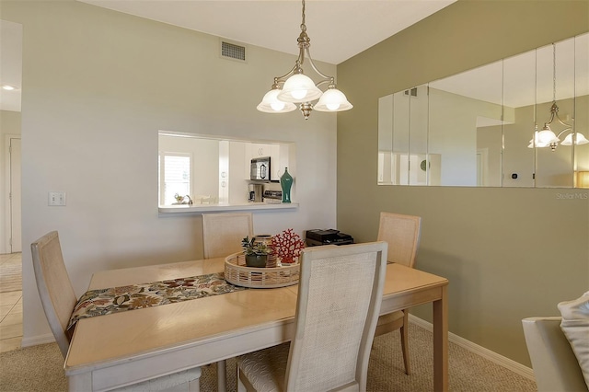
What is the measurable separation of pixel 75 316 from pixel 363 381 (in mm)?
1196

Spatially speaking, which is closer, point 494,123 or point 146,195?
point 494,123

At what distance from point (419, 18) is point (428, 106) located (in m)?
0.76

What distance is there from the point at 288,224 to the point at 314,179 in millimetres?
615

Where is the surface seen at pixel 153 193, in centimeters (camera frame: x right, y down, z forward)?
(-126, -2, 268)

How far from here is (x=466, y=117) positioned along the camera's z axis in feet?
7.61

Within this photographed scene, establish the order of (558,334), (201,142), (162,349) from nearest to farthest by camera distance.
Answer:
(558,334), (162,349), (201,142)

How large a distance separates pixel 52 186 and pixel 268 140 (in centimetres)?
190

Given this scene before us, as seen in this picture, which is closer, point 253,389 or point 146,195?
point 253,389

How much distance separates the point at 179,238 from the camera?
280 centimetres

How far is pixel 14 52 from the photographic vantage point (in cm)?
295

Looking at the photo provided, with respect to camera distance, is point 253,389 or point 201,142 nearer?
point 253,389

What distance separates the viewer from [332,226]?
12.0 feet

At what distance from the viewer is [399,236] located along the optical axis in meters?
2.16

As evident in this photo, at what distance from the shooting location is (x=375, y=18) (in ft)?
8.52

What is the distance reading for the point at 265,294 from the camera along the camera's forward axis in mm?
1412

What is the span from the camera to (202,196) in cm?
682

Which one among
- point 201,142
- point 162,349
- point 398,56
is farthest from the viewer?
point 201,142

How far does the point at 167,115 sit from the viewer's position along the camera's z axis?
8.92 feet

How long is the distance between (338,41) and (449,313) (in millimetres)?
2686

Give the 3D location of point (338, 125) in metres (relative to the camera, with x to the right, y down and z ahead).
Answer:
(0.53, -0.85, 3.63)

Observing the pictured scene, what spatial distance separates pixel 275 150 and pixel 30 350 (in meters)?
3.45

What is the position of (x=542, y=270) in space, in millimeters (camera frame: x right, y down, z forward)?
(1576, 477, 1911)
